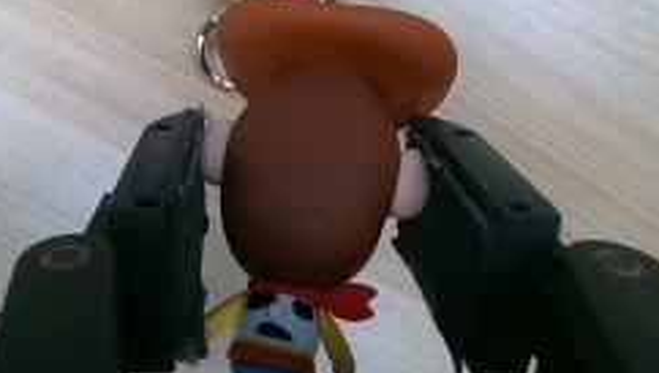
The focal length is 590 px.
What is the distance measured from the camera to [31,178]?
0.160m

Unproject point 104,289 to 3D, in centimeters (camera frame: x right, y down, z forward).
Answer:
(-2.5, 1.1, 6.4)

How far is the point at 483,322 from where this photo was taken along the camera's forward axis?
0.083 metres

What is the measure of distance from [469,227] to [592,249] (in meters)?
0.015

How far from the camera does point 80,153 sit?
16.1cm

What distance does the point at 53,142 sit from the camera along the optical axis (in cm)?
15.9

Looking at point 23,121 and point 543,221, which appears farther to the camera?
point 23,121

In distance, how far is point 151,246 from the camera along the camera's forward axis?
7.3 cm

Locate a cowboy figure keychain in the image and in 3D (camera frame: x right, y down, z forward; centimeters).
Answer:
[309, 211], at (-0.3, 0.3, 8.5)

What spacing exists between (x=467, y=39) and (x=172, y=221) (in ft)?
0.400

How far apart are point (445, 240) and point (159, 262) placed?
0.138 feet

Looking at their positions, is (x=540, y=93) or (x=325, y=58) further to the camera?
(x=540, y=93)

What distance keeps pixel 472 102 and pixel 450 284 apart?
0.097 meters

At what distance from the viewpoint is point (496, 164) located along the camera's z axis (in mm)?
90

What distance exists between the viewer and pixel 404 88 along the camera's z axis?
0.101m

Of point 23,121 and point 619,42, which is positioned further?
point 619,42

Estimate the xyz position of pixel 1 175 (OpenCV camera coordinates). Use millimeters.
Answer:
(-93, -3, 158)

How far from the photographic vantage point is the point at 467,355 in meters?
0.085
